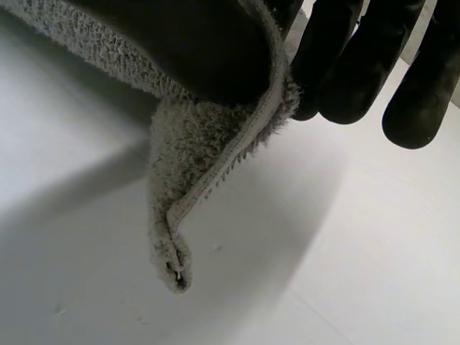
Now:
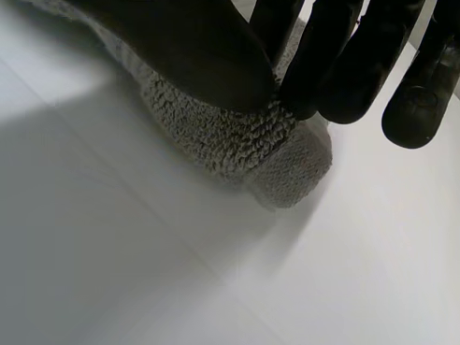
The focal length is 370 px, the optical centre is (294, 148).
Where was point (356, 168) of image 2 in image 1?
[447, 249]
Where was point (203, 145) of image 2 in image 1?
moved
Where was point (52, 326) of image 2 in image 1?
out of view
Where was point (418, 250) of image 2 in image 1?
out of view
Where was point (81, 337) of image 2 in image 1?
out of view
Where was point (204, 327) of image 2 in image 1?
out of view
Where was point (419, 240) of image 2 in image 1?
out of view
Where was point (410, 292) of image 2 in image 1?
out of view
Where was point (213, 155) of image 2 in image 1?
moved
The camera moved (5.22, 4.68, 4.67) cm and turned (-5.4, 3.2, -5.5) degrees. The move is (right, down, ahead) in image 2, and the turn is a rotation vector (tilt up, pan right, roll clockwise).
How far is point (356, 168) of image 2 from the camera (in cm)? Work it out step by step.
Match in image 1: (447, 249)
Lens distortion: small
Without the rotation = (447, 249) rotated by (5.4, -3.2, 5.5) degrees = (412, 223)
Shift in x = 412 - 356 = 56 px
Pixels from centre = 412 - 294 = 118 px
Depth = (focal length * move right - pixels from centre * move ahead) / shift = (370 * 5.22 - 118 * 4.67) / 56 = (1931.4 - 551.06) / 56 = 1380.34 / 56 = 24.6 cm
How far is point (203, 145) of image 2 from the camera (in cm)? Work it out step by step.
Match in image 1: it moved, so can't triangulate
Estimated depth ~ 14.4 cm
